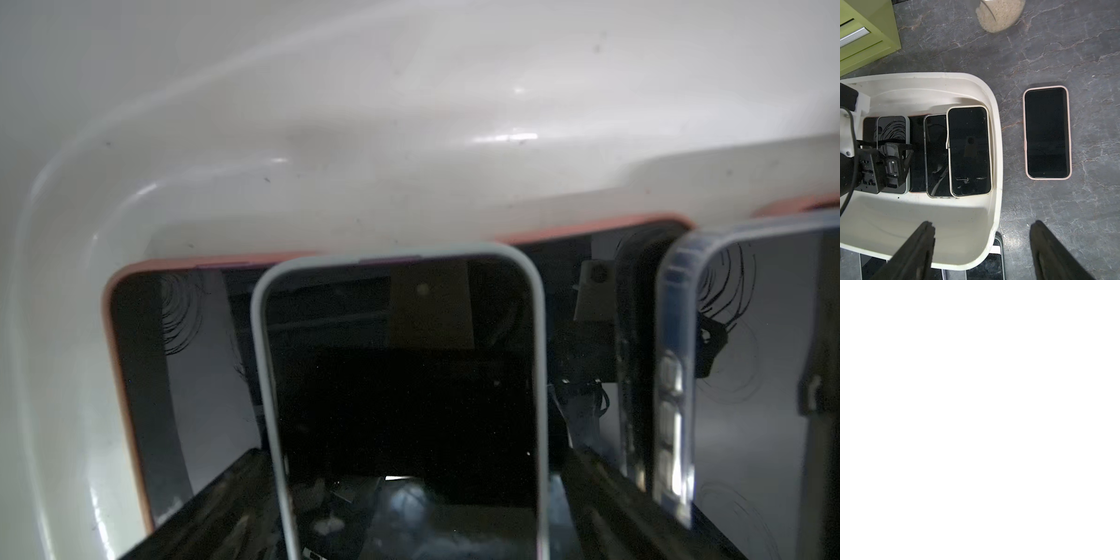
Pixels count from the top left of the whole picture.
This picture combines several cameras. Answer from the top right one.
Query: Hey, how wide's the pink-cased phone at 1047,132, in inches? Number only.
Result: 3.0
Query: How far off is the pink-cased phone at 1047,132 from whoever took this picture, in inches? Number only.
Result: 10.9
